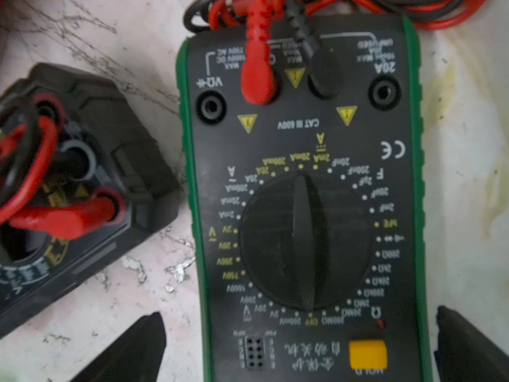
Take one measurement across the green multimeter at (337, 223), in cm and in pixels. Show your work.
Physical size ≈ 7.6 cm
Opposite edges: (193, 230), (423, 220)
Size in pixels = sqrt((423 - 193)^2 + (230 - 220)^2) = 230 px
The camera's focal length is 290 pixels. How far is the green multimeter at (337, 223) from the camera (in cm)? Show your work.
Depth = focal length * physical size / size in pixels = 290 * 7.6 / 230 = 9.6 cm
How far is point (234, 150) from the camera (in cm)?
9.5
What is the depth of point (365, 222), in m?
0.095
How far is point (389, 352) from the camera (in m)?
0.099
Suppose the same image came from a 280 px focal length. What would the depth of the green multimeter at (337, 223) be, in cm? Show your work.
Depth = focal length * physical size / size in pixels = 280 * 7.6 / 230 = 9.3 cm
